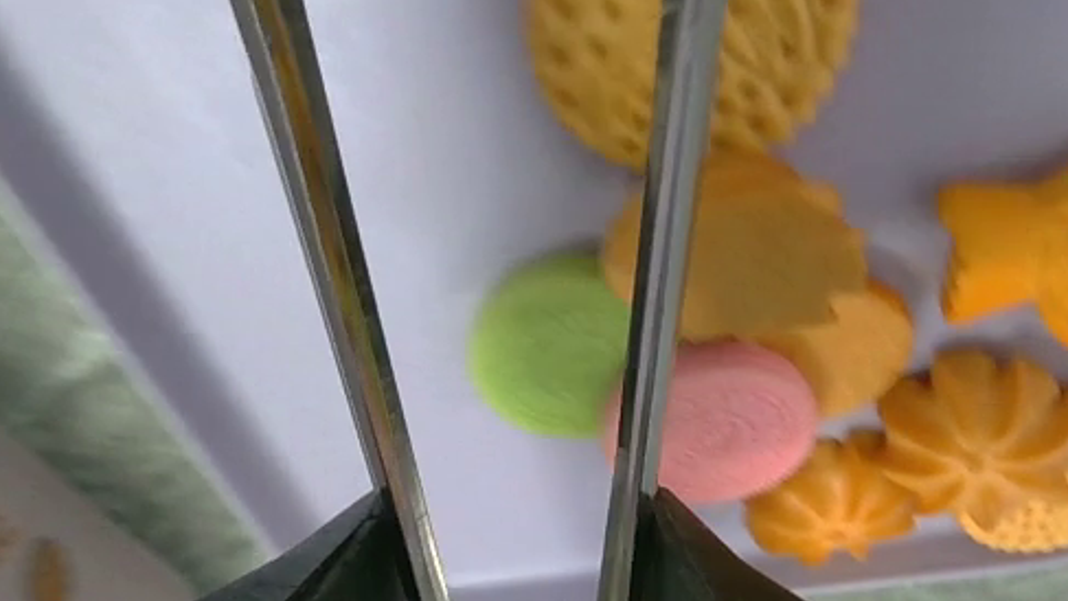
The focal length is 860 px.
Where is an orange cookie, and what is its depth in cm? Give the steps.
Pixel: (838, 503)
Edges: (760, 545), (882, 476)
Span in pixels = √((882 - 760)² + (545 - 476)²) = 140 px
True span ≈ 3.4 cm
Depth = focal length · true span / span in pixels = 860 · 3.4 / 140 = 20.9 cm
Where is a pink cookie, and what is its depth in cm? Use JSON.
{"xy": [742, 409], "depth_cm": 17.0}
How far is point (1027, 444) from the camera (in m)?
0.174
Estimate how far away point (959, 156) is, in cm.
14.8
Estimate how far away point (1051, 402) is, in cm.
17.4
